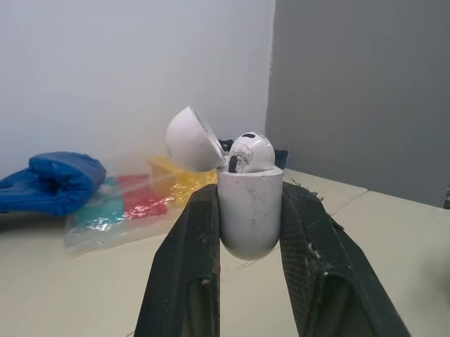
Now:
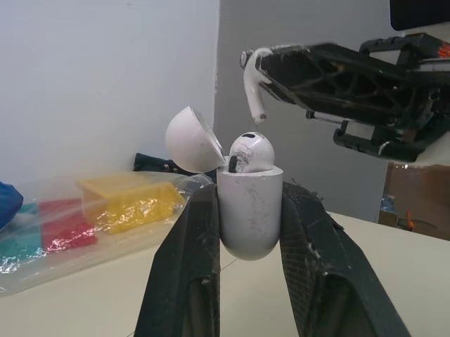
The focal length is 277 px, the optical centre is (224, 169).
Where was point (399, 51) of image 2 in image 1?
moved
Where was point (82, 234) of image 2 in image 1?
[159, 202]
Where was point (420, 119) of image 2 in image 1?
moved
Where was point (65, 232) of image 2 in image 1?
[144, 199]
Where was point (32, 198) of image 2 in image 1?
[112, 171]
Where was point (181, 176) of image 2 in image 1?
hidden
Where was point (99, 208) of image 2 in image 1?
[168, 181]
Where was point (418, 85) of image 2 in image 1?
moved
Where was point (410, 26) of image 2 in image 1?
moved
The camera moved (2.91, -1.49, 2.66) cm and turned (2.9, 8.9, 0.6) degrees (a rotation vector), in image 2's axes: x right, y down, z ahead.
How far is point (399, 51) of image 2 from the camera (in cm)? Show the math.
Match in image 1: it moved, so can't triangulate
Estimated depth ≈ 11.7 cm
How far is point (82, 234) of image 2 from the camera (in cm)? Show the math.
Match in image 1: (159, 202)
Lens distortion: small
With the camera's turn undone = (159, 202) rotated by (-2.9, -8.9, -0.6) degrees = (111, 219)
Disparity in x = 111 - 82 = 29 px
Pixels from centre = 111 - 224 = -113 px
Depth = (focal length × move right - pixels from centre × move ahead) / disparity = (277 × 2.91 - (-113) × 2.66) / 29 = (806.07 - (-300.58)) / 29 = 1106.65 / 29 = 38.2 cm
